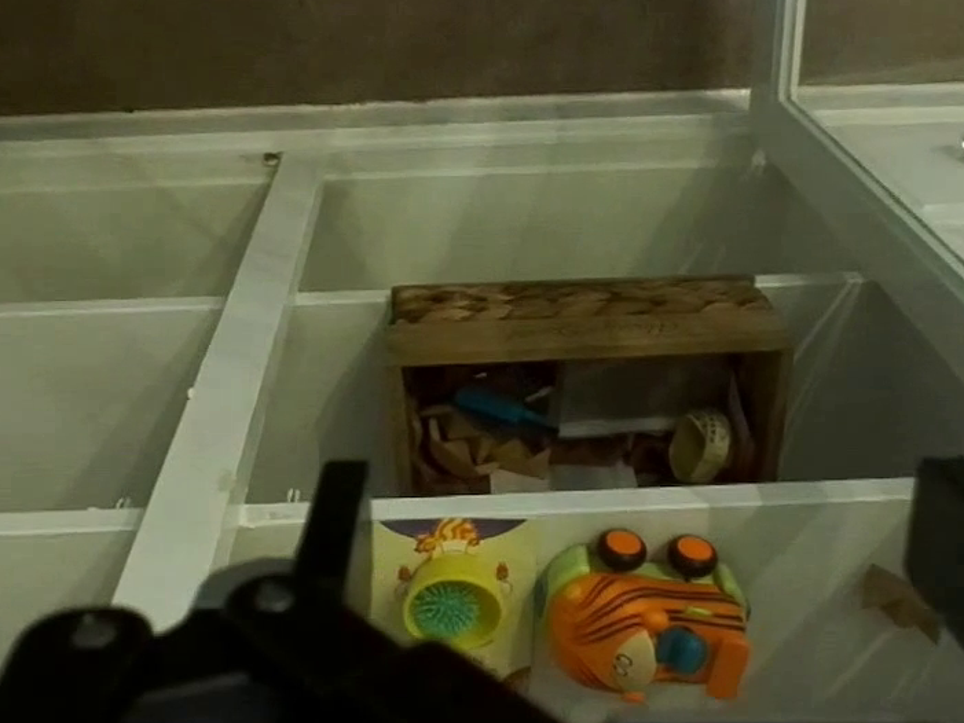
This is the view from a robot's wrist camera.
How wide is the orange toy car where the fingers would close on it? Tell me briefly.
roughly 11.6 centimetres

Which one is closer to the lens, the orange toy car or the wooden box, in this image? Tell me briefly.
The orange toy car, I think.

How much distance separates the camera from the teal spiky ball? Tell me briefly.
59.4 centimetres or so.

